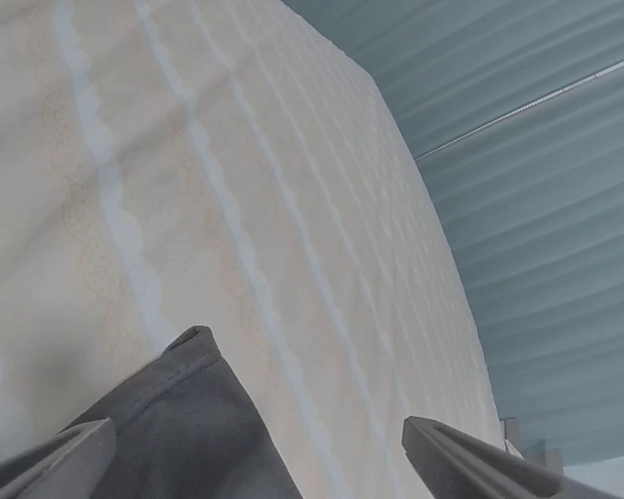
point (62, 321) depth from viewpoint	9.6 cm
extra depth of point (427, 87) over point (236, 252)	102.3 cm
point (91, 35) distance from viewpoint	14.9 cm
camera range to point (38, 143)	10.7 cm
